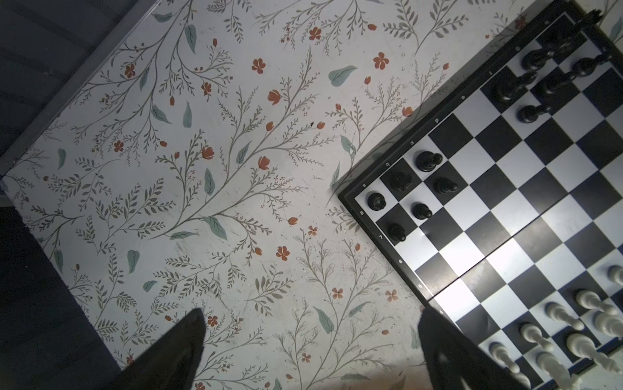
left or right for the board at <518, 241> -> right
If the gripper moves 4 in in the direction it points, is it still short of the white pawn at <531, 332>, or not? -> No
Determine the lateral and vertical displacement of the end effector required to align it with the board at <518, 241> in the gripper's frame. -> 8.2 in right, 1.9 in down
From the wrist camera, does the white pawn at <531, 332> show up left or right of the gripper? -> right
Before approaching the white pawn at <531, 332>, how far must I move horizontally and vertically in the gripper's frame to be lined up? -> 8.6 in right, 4.8 in down
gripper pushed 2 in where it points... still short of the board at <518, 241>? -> Yes
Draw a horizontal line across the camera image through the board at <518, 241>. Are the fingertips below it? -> Yes
